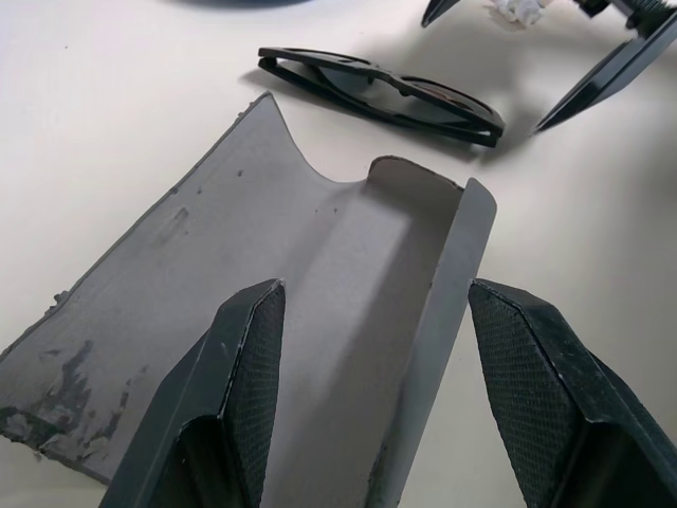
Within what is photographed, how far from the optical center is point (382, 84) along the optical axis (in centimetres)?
25.0

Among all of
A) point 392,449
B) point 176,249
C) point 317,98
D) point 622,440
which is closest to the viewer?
point 622,440

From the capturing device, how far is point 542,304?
79mm

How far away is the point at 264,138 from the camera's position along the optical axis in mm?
176

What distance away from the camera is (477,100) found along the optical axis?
250 millimetres

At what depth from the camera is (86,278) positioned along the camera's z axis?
0.122m

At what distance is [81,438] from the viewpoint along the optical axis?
0.371ft

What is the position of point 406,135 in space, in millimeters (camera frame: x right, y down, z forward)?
(37, -65, 231)

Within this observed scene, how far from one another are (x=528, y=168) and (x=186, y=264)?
176 millimetres

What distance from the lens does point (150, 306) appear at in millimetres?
134

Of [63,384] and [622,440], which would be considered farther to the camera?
[63,384]

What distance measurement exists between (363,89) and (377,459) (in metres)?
0.209

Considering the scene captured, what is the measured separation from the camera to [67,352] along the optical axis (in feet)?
0.383

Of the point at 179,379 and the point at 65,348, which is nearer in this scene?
the point at 179,379

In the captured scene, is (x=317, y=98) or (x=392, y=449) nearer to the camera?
(x=392, y=449)

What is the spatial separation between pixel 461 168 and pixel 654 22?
3.87 inches

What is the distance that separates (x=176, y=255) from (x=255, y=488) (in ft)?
0.308

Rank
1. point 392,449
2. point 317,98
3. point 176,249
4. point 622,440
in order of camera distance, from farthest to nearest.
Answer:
point 317,98 → point 176,249 → point 392,449 → point 622,440

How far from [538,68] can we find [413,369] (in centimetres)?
24.7

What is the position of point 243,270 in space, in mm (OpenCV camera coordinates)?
(-37, 6, 162)

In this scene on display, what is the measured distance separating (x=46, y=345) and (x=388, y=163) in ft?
0.448

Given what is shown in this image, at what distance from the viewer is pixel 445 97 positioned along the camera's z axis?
0.738 ft

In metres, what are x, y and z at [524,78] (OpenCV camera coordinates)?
(0.117, -0.112, 0.266)
